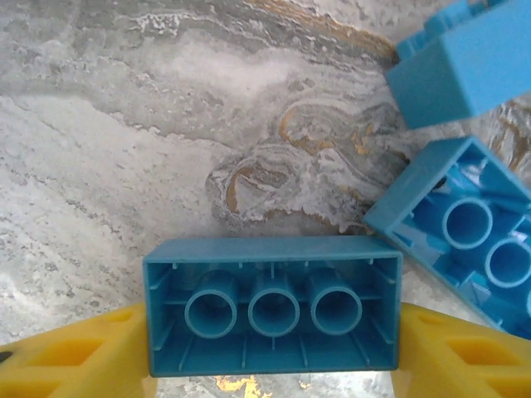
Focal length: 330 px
> The blue lego seen at (235,306) length, in millimetres? A rough figure will do.
About 62 millimetres.
> how far is the blue lego seen at (235,306) from the blue brick seen at (456,207) in real life
Answer in millimetres. A rough figure will do.
roughly 64 millimetres
> how wide is the blue lego seen at (235,306), more than 60 millimetres? (yes/no)
No.
> Camera-to-blue brick seen at (456,207) range, in millimetres? A rough figure will do.
About 87 millimetres from the camera.
